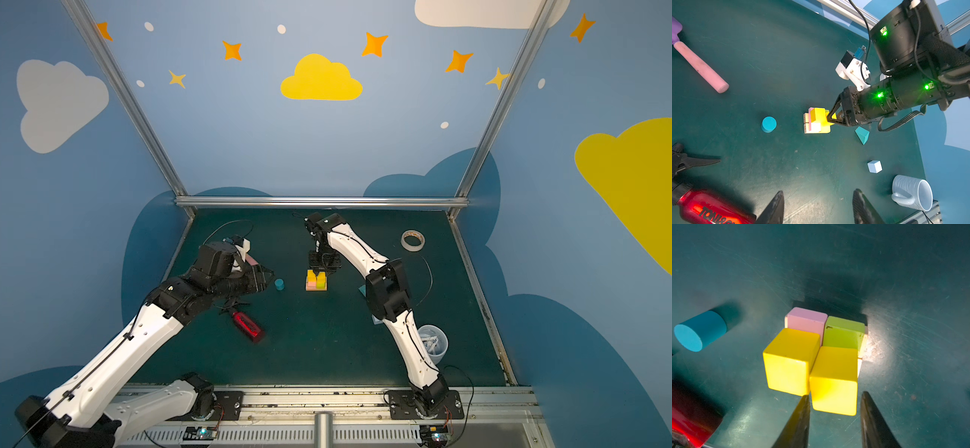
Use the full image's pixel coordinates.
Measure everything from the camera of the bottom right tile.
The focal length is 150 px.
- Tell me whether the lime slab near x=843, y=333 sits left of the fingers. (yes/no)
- No
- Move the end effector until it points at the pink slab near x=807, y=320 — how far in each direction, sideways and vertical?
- Left 1.7 centimetres / up 3.6 centimetres
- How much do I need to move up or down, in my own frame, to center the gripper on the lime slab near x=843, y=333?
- Up 2.9 centimetres
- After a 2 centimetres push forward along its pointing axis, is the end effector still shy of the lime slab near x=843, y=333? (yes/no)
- Yes
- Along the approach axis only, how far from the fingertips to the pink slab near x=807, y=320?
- 3.6 centimetres
